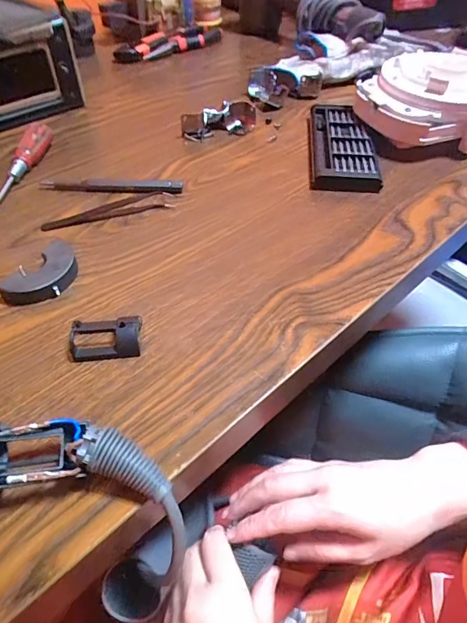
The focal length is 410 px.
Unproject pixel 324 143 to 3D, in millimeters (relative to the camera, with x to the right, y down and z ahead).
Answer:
(98, -181, 445)

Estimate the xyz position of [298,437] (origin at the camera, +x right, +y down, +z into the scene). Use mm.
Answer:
(81, 157, 511)

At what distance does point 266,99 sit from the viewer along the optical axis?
526mm

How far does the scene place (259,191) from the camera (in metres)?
0.406

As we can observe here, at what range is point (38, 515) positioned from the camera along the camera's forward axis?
0.208 m

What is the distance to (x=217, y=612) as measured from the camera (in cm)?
23.3

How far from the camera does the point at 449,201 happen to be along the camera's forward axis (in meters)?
0.388

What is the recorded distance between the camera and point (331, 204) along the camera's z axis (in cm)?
39.3

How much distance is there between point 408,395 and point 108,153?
422 mm

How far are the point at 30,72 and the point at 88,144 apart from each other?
0.116 m

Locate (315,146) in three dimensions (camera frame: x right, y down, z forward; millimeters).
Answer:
(89, -181, 452)

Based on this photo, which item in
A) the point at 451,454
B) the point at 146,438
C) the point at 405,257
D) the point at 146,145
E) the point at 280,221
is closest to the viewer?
the point at 146,438

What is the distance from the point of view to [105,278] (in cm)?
32.2

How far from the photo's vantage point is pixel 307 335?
28.6cm

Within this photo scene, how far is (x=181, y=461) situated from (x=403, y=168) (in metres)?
0.371

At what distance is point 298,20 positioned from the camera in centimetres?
64.6

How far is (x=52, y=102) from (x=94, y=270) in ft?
0.966

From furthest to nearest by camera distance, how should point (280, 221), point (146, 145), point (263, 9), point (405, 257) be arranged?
point (263, 9) > point (146, 145) > point (280, 221) > point (405, 257)

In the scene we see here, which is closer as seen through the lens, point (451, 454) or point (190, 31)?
point (451, 454)

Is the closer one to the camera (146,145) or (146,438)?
(146,438)

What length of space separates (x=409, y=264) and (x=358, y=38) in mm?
405

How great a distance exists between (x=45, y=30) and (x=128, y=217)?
250 millimetres

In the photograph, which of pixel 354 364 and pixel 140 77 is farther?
pixel 140 77
